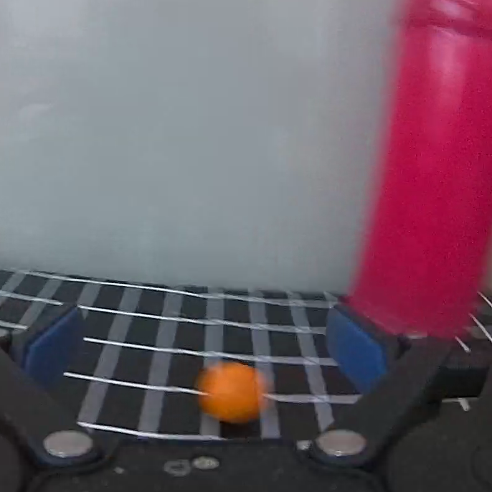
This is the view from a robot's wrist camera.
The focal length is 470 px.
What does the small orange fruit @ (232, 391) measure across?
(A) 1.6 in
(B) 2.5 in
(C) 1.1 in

A

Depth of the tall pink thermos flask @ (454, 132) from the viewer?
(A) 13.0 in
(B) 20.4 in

A

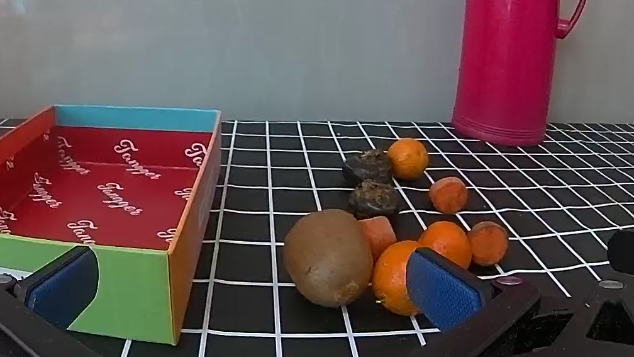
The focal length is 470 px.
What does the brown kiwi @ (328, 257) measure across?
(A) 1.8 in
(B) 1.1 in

A

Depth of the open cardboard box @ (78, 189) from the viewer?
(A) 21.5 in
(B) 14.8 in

B

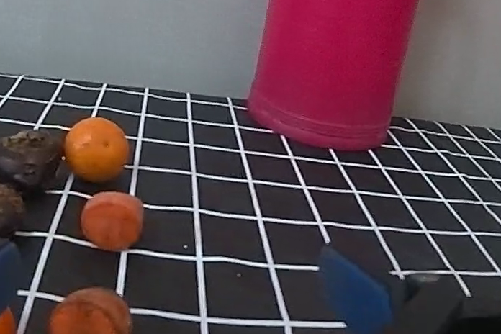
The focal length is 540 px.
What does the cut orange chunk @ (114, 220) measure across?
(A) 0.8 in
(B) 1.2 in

B

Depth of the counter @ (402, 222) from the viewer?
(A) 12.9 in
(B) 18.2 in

A

